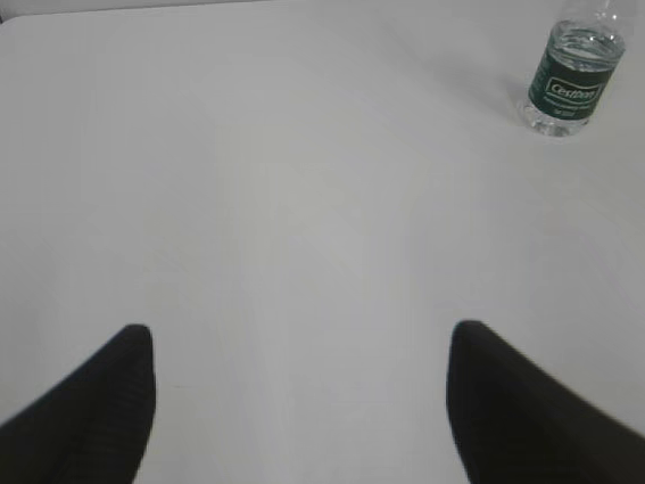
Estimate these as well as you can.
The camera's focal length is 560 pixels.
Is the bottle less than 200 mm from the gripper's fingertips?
No.
